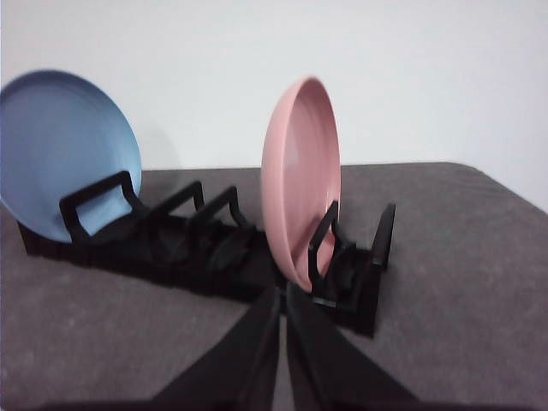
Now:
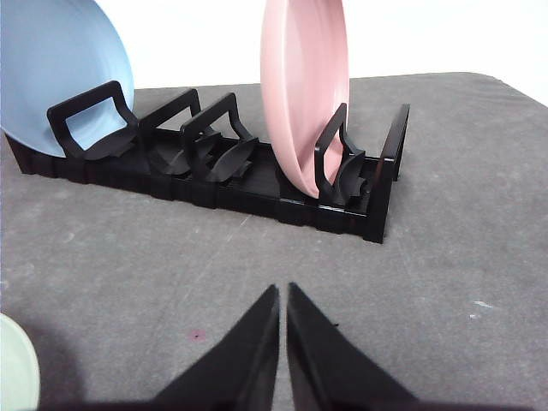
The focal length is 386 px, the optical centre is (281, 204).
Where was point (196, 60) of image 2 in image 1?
[200, 146]
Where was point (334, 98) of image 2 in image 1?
[326, 196]
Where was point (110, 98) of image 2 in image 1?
[119, 185]
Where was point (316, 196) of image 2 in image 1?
[309, 291]
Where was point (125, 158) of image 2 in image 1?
[128, 243]
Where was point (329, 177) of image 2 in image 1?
[321, 270]
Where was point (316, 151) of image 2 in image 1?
[310, 249]
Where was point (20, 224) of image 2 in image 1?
[22, 309]
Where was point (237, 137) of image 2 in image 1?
[236, 225]
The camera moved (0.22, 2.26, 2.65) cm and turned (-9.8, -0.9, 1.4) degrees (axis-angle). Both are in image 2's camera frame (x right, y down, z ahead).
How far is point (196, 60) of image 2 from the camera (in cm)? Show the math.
Same point in image 1: (200, 146)
Lens distortion: small
Without the rotation = (200, 146) rotated by (9.8, 0.9, -1.4) degrees = (201, 78)
Shift in y = 78 - 60 = 18 px
Pixels from centre = 78 - 204 = -126 px
Depth = (focal length * move down - pixels from centre * move ahead) / shift = (386 * 2.26 - (-126) * 2.65) / 18 = (872.36 - (-333.9)) / 18 = 1206.26 / 18 = 67.0 cm
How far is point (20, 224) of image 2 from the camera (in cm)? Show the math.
Same point in image 1: (22, 309)
Lens distortion: small
Without the rotation = (22, 309) rotated by (9.8, 0.9, -1.4) degrees = (40, 246)
Shift in y = 246 - 224 = 22 px
Pixels from centre = 246 - 204 = 42 px
Depth = (focal length * move down - pixels from centre * move ahead) / shift = (386 * 2.26 - 42 * 2.65) / 22 = (872.36 - 111.3) / 22 = 761.06 / 22 = 34.6 cm
